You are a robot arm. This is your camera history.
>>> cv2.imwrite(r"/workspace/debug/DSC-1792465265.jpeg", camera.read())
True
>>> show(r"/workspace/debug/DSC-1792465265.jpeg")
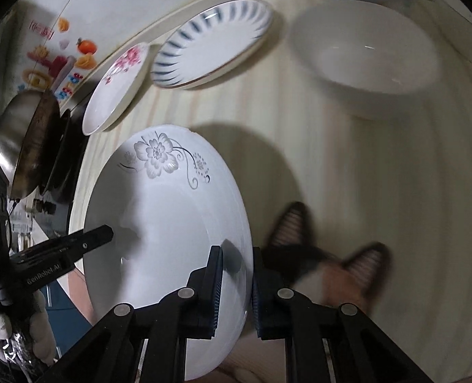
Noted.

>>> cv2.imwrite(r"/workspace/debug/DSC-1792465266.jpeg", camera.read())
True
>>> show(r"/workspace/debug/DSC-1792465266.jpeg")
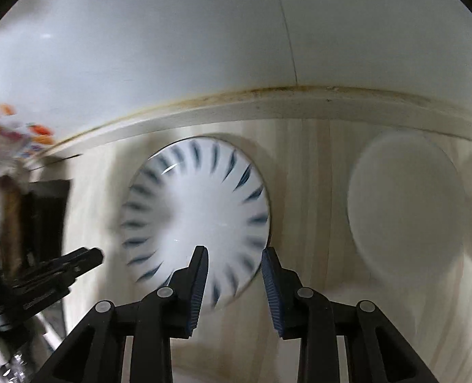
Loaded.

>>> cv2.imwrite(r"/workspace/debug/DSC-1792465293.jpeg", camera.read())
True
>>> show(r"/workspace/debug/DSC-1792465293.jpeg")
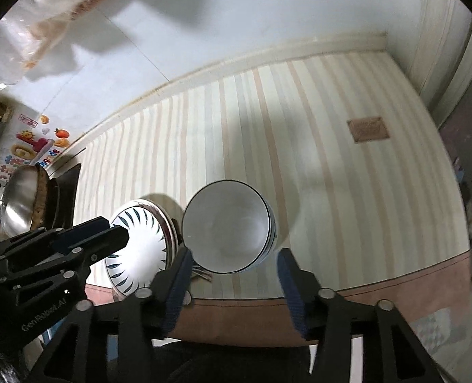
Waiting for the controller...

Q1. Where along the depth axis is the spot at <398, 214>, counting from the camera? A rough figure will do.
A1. Depth: 26 centimetres.

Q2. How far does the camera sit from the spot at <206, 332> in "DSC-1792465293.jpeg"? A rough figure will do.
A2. I'd estimate 31 centimetres.

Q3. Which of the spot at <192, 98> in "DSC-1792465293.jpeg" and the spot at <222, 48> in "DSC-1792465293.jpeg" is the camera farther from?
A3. Farther: the spot at <192, 98> in "DSC-1792465293.jpeg"

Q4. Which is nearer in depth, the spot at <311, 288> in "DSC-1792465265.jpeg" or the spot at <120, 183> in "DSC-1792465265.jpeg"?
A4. Pretty sure it's the spot at <311, 288> in "DSC-1792465265.jpeg".

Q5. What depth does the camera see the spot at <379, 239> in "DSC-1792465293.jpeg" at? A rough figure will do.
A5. Maybe 26 centimetres.

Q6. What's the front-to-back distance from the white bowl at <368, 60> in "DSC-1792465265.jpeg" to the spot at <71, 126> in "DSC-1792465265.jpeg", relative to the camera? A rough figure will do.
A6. Roughly 23 centimetres.

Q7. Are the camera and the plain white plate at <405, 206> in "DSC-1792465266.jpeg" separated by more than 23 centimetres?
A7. no

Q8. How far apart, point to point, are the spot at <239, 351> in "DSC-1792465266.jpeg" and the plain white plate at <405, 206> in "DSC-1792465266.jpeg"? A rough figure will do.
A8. Estimated: 22 centimetres.

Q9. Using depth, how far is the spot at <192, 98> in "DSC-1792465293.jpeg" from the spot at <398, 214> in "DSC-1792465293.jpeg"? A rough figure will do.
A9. Close to 49 centimetres.

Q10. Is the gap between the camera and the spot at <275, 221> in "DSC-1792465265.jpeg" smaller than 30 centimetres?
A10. yes

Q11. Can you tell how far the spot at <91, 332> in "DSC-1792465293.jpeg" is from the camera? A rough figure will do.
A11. 5 centimetres or so.

